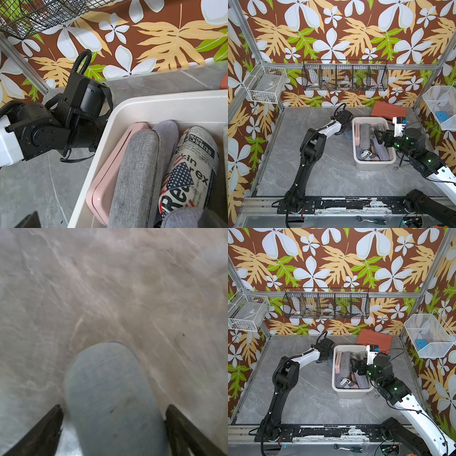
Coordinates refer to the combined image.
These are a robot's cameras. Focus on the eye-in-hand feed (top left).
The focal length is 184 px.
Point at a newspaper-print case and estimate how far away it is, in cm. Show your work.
Pixel: (191, 166)
Edge pixels: (168, 168), (213, 181)
Apparent size = √((213 − 168)² + (181 − 168)²) = 47 px
Physical size ≈ 6.3 cm
Distance from the camera = focal length × physical size / apparent size = 184 × 6.3 / 47 = 24.7 cm
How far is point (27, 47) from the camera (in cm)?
75.9
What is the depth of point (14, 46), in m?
0.783
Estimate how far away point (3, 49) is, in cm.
76.6
